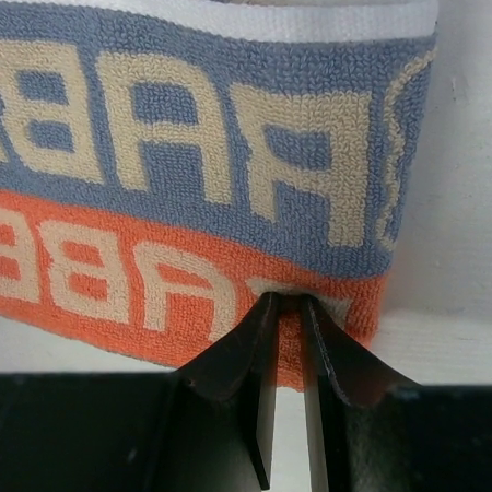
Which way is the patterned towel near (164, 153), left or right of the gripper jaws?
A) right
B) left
B) left
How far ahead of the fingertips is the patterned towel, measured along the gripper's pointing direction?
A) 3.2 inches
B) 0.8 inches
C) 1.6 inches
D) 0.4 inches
B) 0.8 inches
